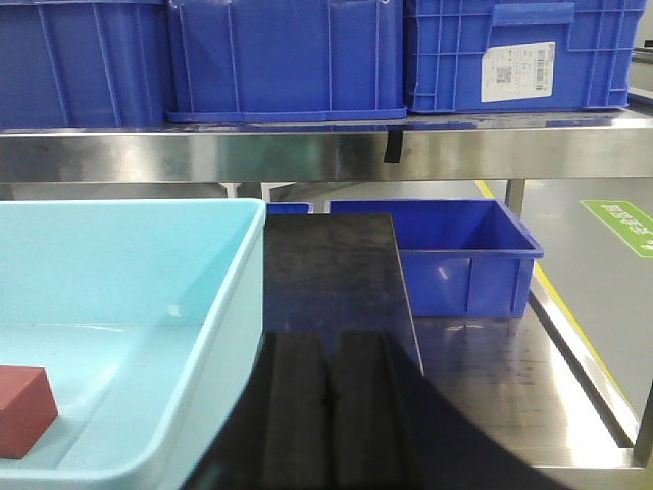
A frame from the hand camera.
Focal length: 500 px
what is distance of the point at (44,219) to the camera
Use a full sentence.

Looking through the camera, the point at (44,219) is about 0.369 metres away.

Compute the depth of the point at (105,87) in camera coordinates. Use a full sentence.

Relative to the camera, the point at (105,87) sits at a depth of 0.634 metres.

Camera-to-red cube at pixel (20,411) range? Use a full sentence.

The red cube at pixel (20,411) sits 0.265 metres from the camera.

Depth of the point at (626,76) from the viewer? Use a full sentence.

The z-distance from the camera to the point at (626,76) is 0.717 metres.

